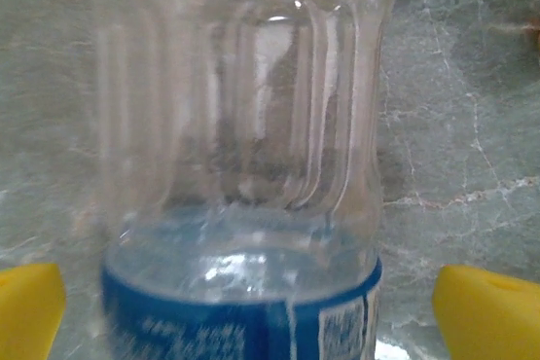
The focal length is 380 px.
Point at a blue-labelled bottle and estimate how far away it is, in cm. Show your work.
Pixel: (241, 15)
Endpoints: (100, 139), (375, 139)
Apparent size = 375 − 100 = 275 px
Physical size ≈ 8.9 cm
Distance from the camera = focal length × physical size ÷ apparent size = 380 × 8.9 ÷ 275 = 12.3 cm
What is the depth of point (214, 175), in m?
0.126
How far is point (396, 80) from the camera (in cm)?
11.9
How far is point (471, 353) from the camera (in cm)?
7.9
